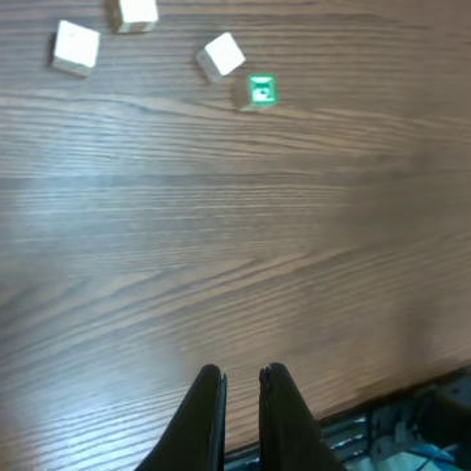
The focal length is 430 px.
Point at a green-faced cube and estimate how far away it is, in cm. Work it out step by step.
Position in the image: (257, 93)
Edge pixels: (256, 73), (259, 108)
Size in the image = sqrt((259 - 256)**2 + (108 - 73)**2) = 35 px
True size ~ 3.4 cm
Distance from the camera = focal length * true size / size in the image = 430 * 3.4 / 35 = 41.8 cm
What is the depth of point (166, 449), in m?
0.06
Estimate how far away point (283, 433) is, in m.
0.07
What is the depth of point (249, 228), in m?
0.45
